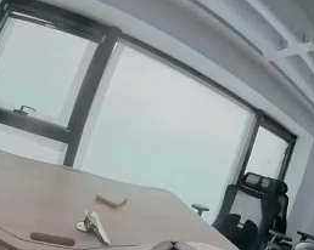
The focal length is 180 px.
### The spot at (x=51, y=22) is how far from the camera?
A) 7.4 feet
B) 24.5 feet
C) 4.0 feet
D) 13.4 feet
C

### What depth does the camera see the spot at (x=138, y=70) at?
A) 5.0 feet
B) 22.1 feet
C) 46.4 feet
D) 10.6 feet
A

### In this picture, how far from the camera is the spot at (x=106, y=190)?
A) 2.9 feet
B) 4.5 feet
A

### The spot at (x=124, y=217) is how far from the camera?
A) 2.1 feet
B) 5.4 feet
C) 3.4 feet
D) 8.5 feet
A

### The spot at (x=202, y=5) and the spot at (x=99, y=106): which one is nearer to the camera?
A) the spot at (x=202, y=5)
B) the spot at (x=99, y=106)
A

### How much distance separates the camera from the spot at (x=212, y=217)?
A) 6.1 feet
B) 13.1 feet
A

